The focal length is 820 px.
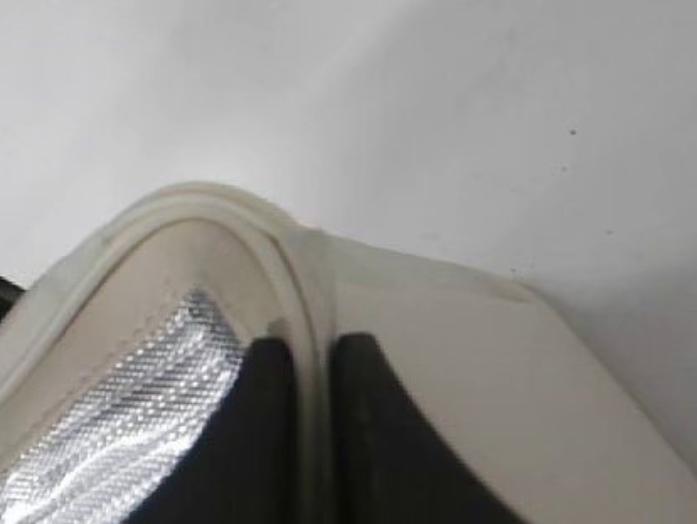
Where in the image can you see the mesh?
(36,494)

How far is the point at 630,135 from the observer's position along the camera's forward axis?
0.737 ft

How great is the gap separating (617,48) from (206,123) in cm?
15.6

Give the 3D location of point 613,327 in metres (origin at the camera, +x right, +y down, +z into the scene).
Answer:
(0.070, 0.017, 0.221)

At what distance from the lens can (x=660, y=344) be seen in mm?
214

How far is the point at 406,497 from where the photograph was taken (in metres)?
0.078

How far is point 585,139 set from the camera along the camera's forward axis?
0.760ft

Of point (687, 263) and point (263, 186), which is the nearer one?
point (687, 263)

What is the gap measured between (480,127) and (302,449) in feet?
0.558

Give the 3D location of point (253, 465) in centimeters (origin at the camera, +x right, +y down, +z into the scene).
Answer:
(-1.0, 2.0, 8.3)

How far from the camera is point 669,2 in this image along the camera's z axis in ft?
0.736

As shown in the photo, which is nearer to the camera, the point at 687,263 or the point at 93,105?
the point at 687,263

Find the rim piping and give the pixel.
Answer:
(204, 209)

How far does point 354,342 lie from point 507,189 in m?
0.143

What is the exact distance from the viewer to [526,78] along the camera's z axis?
24.4cm

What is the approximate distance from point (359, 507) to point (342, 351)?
3.3 centimetres

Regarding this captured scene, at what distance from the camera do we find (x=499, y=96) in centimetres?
24.8

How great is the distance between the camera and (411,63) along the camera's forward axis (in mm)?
267
